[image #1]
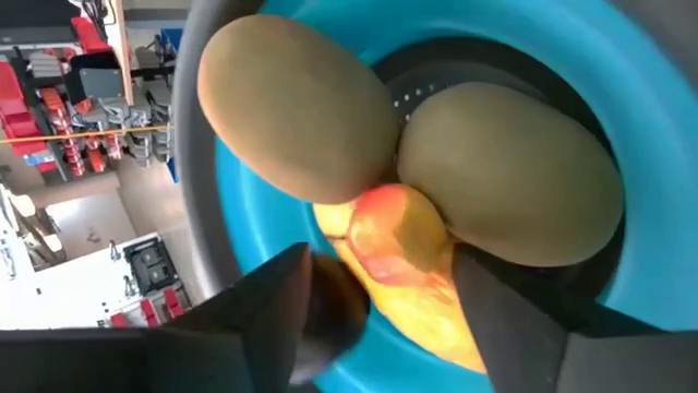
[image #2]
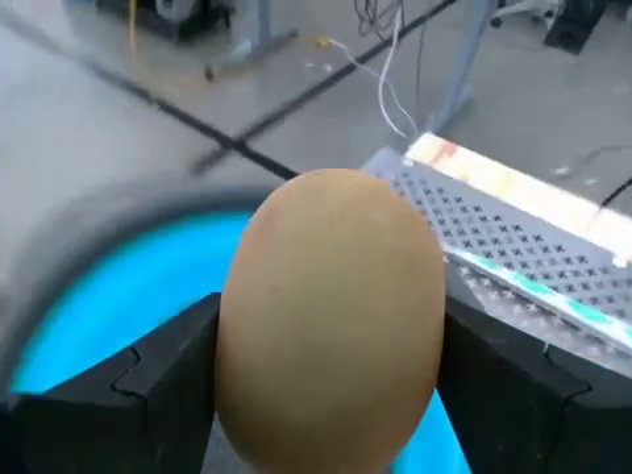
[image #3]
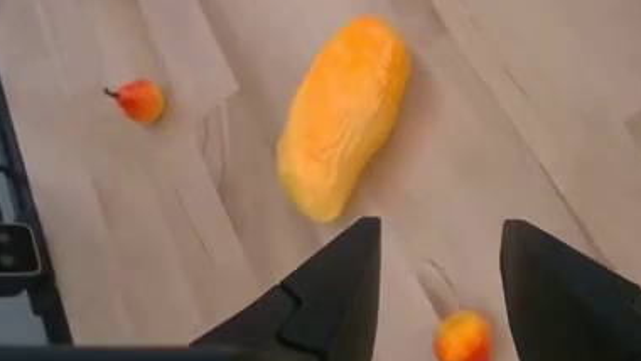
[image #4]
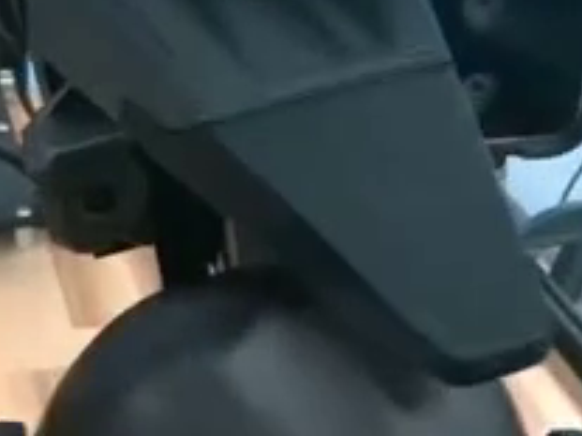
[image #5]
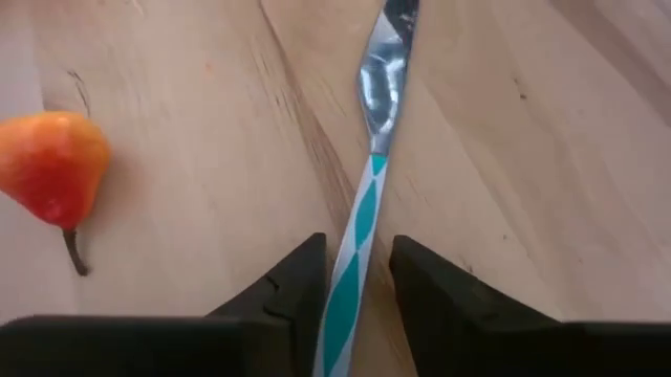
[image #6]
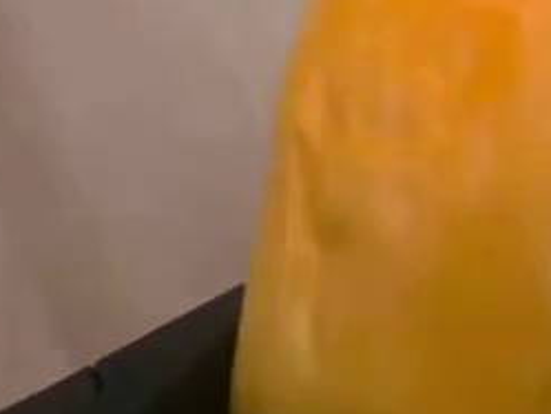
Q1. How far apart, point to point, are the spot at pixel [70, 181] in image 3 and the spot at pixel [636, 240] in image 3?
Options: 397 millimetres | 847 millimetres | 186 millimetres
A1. 397 millimetres

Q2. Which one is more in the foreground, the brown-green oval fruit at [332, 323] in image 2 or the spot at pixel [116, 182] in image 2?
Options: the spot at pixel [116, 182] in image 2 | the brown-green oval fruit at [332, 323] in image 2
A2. the brown-green oval fruit at [332, 323] in image 2

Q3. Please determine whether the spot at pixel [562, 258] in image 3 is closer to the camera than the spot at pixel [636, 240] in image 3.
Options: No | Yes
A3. Yes

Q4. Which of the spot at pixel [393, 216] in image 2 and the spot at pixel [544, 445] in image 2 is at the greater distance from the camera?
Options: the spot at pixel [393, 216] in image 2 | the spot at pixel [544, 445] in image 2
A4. the spot at pixel [393, 216] in image 2

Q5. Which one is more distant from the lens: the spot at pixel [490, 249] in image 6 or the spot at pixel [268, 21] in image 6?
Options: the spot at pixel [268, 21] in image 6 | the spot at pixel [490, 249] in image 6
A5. the spot at pixel [268, 21] in image 6

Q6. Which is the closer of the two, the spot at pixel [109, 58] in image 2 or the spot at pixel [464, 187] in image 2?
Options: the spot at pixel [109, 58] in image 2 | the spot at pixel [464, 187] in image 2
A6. the spot at pixel [464, 187] in image 2

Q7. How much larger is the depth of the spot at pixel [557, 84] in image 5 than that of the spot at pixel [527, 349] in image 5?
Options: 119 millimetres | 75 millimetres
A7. 75 millimetres

